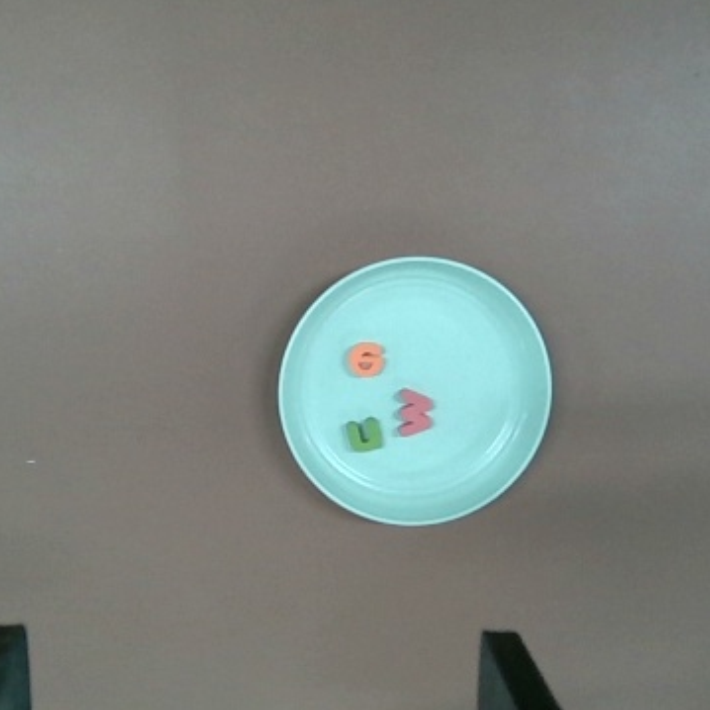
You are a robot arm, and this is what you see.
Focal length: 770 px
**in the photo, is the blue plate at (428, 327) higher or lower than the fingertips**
Higher.

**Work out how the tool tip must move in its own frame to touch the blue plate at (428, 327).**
101 millimeters to the right, 43 millimeters up and 411 millimeters forward.

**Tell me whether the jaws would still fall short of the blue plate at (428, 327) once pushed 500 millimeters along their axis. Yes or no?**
No.

